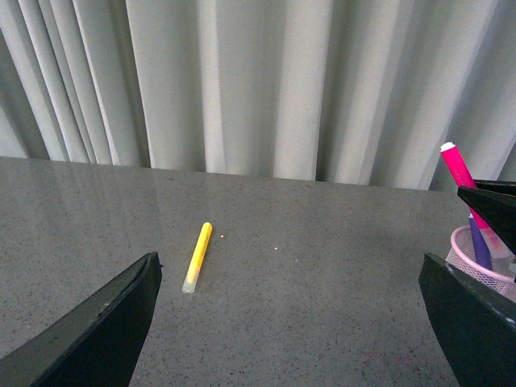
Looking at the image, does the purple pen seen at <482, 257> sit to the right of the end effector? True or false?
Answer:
true
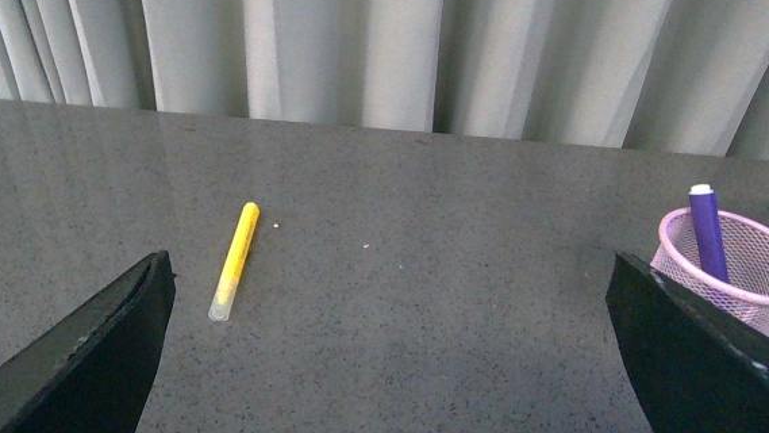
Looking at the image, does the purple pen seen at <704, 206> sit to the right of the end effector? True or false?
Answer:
true
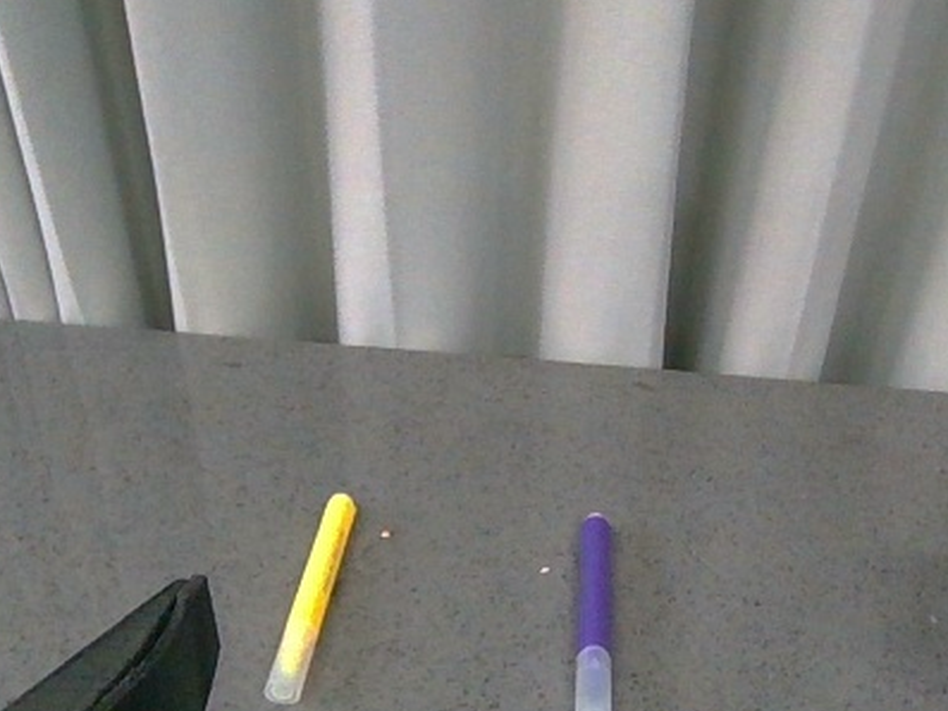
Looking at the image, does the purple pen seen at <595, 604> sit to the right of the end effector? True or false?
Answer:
true
